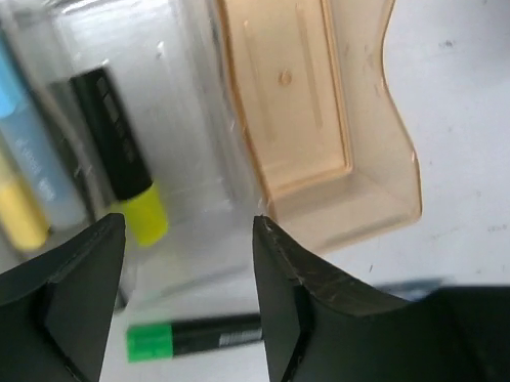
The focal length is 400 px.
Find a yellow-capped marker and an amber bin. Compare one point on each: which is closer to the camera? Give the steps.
Yellow-capped marker: pixel (121, 157), depth ≈ 22.5 cm
Amber bin: pixel (347, 103), depth ≈ 25.2 cm
Depths: 22.5 < 25.2
Closer: yellow-capped marker
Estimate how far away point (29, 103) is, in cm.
21.2
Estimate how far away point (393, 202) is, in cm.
28.4
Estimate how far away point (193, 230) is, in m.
0.271
